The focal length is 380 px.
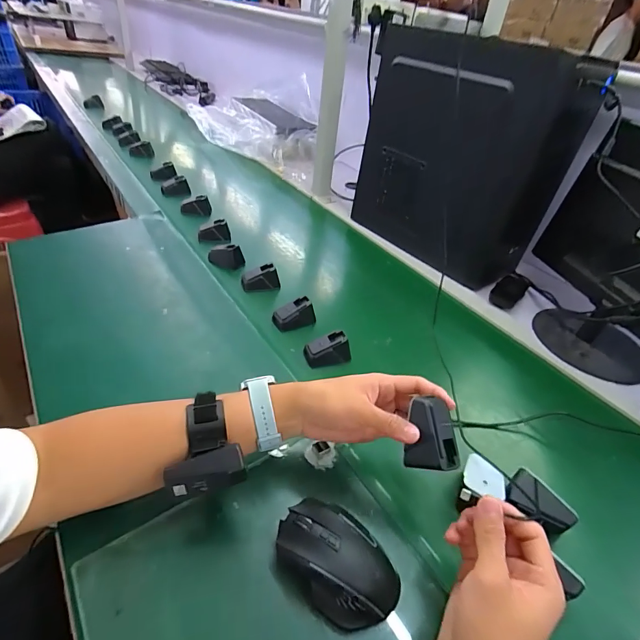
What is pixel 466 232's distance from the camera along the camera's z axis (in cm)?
79.2

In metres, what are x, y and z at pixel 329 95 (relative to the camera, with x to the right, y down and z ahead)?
(0.028, -0.664, 1.132)

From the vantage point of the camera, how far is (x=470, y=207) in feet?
2.533

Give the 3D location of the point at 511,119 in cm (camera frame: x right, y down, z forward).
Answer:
(32.9, -34.4, 65.7)

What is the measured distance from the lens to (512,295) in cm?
75.2

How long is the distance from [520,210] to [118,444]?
75.8 cm

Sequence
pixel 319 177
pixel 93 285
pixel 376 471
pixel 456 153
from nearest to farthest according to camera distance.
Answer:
pixel 376 471 < pixel 93 285 < pixel 456 153 < pixel 319 177

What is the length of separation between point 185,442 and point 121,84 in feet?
8.310

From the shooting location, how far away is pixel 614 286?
631mm

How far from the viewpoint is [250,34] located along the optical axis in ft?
5.243

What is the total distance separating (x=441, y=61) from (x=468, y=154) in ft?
0.548

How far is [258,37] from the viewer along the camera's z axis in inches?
62.05

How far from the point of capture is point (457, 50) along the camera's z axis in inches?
23.87

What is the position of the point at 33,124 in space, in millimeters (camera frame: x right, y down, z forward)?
(-971, -661, 1299)

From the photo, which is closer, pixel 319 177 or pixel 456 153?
pixel 456 153

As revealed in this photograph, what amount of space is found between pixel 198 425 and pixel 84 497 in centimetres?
11.4

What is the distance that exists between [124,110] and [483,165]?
2.141m

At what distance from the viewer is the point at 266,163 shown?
122.1 centimetres

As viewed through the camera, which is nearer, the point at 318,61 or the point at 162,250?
the point at 162,250

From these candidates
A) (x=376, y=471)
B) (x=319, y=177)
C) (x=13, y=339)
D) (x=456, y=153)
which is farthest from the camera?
(x=319, y=177)

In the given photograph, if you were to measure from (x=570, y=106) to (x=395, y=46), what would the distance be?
1.136 ft

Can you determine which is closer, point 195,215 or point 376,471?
point 376,471

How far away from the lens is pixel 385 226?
3.111 feet
